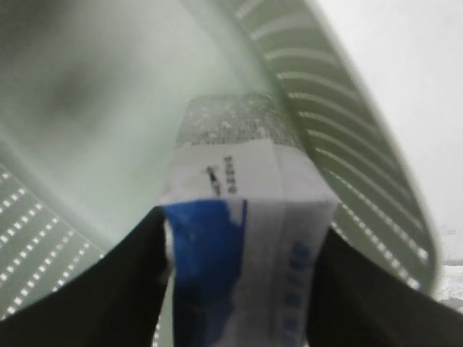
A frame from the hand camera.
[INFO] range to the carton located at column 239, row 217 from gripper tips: 39 millimetres
